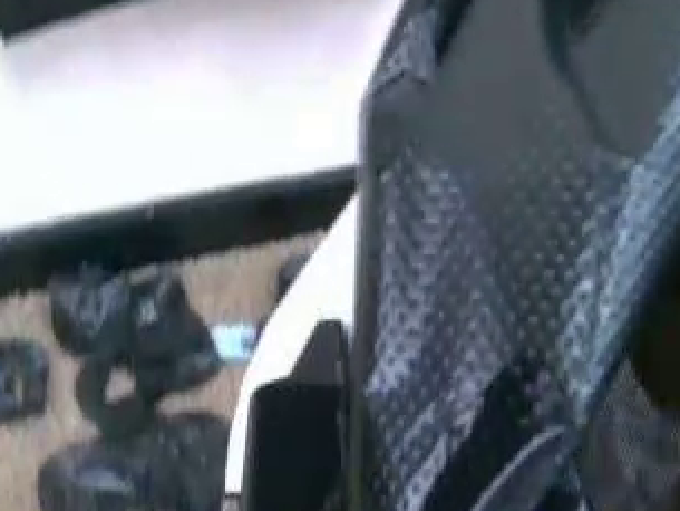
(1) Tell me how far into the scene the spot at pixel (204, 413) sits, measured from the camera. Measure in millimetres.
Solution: approx. 533 millimeters
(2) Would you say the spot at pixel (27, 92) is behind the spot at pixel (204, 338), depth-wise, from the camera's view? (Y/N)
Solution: N
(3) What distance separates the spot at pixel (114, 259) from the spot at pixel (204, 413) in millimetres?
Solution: approx. 121 millimeters
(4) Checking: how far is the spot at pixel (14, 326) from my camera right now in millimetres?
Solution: approx. 534 millimeters
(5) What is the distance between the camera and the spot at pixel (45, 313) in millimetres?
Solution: approx. 544 millimeters
